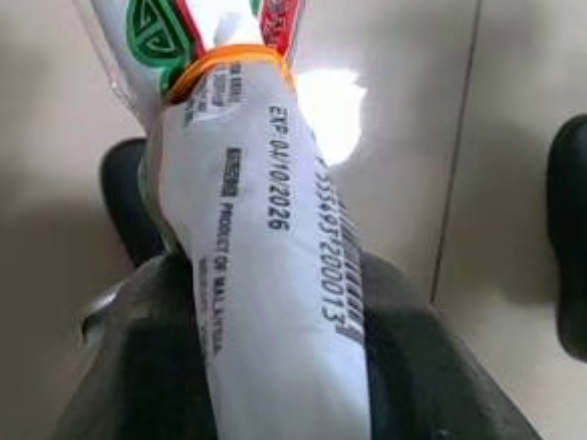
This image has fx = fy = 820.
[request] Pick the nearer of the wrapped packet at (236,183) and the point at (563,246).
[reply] The wrapped packet at (236,183) is in front.
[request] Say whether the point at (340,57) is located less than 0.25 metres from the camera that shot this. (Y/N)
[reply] N
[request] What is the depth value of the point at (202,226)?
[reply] Looks like 0.075 metres.
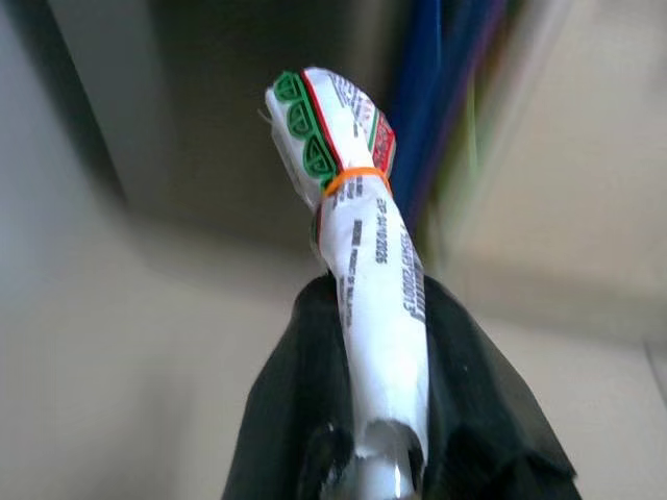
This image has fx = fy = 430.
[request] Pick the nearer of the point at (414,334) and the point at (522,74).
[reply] The point at (414,334) is in front.
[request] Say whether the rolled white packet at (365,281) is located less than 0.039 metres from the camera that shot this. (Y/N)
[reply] N
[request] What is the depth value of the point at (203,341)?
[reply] Looks like 0.817 metres.
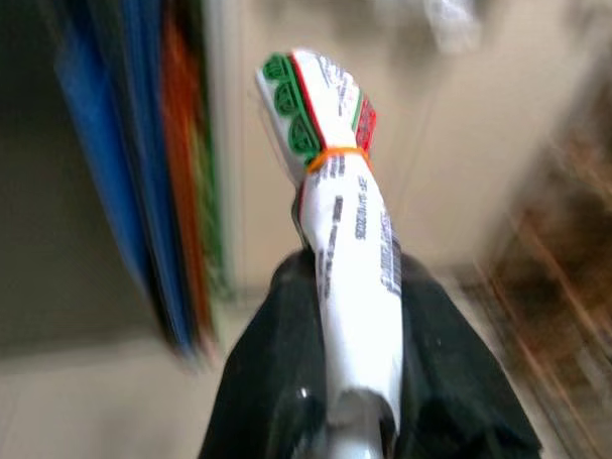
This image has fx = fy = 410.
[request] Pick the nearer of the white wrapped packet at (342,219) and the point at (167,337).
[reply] The white wrapped packet at (342,219) is in front.
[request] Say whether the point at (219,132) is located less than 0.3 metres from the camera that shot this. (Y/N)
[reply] N
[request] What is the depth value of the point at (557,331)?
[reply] Looks like 0.794 metres.
